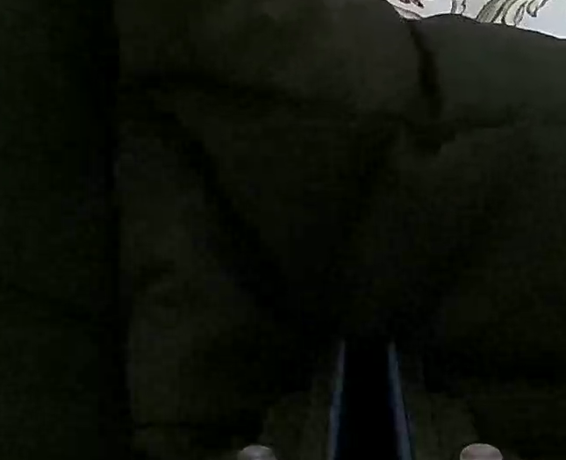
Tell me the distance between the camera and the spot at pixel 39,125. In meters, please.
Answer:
~0.101 metres
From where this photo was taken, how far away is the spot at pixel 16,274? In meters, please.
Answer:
~0.093 metres
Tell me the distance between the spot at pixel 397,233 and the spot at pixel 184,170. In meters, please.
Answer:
~0.044 metres
